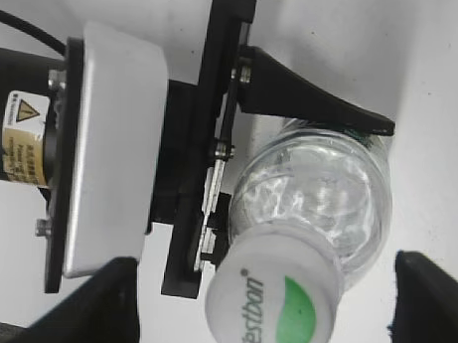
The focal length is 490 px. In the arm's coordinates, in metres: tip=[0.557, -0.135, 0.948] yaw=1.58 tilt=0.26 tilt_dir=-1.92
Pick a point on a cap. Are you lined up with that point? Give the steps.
Cap: pixel (271, 306)
Going straight down, the gripper lands at: (266, 293)
Offset right in the picture ≈ 0.003 m
Offset up in the picture ≈ 0.001 m
Picture right, in the arm's axes = (cos(yaw), sin(yaw)) = (cos(1.58), sin(1.58)) = (-0.009, 1.000)
Picture up, in the arm's axes = (-sin(yaw), cos(yaw)) = (-1.000, -0.009)
Move = offset right · picture right + offset up · picture up = 0.003 · (-0.009, 1.000) + 0.001 · (-1.000, -0.009) = (-0.001, 0.003) m
Target = tip + move = (0.557, -0.135) + (-0.001, 0.003) = (0.556, -0.132) m
Length of the move = √((-0.001)² + 0.003²) = 0.003 m
Lined up (within 0.02 m)? 0.003 < 0.02, so yes
